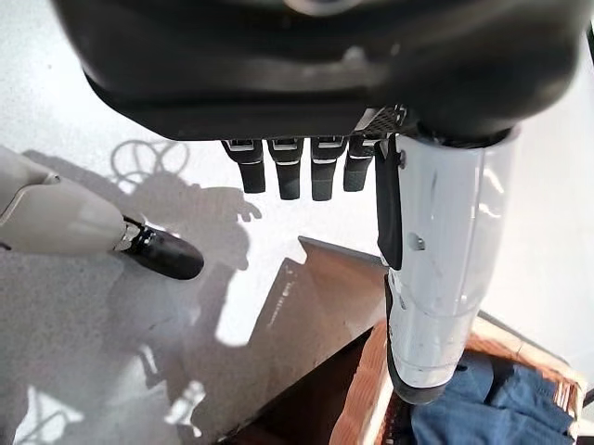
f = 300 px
How far does the camera sit from pixel (563,223)? In inches, please. Answer in JSON.
Answer:
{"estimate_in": 33.3}
Is pixel (182,251) further back in the scene than pixel (567,390)? Answer in JSON.
Answer:
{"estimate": true}
Range to pixel (105,155)? In inches, please. Answer in JSON.
Answer:
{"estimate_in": 16.3}
From where the camera stands, is pixel (577,261) or pixel (48,394) closer? Answer in JSON.
Answer:
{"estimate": "pixel (48,394)"}
